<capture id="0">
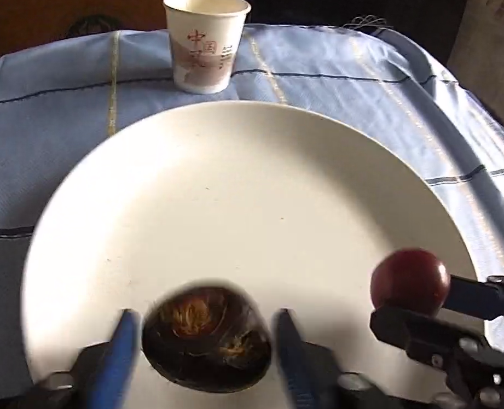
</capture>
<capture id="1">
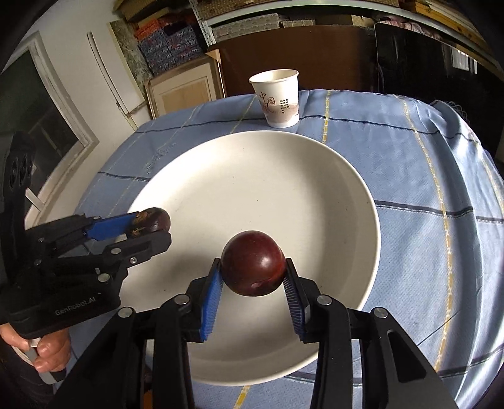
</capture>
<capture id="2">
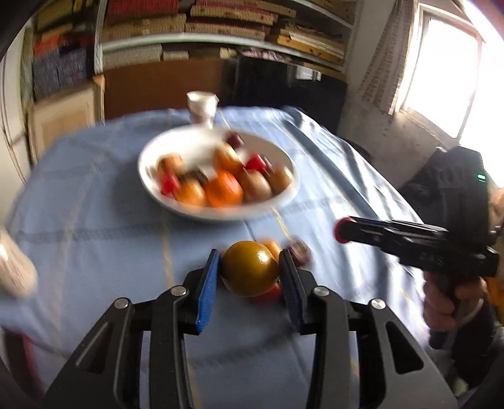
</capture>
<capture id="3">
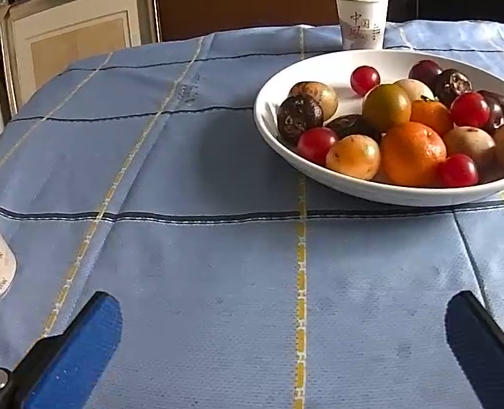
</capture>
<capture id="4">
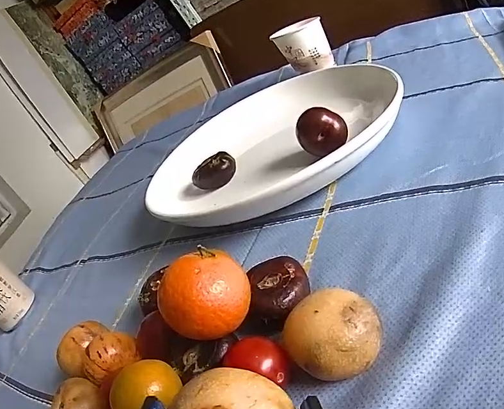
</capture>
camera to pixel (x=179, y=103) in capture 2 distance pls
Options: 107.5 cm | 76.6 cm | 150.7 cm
107.5 cm

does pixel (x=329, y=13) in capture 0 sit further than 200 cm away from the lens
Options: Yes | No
No

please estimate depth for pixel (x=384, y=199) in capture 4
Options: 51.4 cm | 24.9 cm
24.9 cm

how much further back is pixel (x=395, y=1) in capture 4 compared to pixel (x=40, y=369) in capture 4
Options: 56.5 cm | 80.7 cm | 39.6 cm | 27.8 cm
80.7 cm

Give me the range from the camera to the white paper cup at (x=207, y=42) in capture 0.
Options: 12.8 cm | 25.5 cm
25.5 cm

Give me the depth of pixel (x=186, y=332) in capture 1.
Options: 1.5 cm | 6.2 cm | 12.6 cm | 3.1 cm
6.2 cm

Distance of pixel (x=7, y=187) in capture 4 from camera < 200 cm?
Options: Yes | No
Yes

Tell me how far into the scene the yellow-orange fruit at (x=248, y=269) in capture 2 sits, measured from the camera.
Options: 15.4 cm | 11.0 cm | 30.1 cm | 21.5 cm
11.0 cm

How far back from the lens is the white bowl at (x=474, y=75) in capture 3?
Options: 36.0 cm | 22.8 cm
36.0 cm

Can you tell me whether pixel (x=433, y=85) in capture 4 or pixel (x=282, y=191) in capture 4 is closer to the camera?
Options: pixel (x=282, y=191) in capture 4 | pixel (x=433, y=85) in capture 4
pixel (x=282, y=191) in capture 4

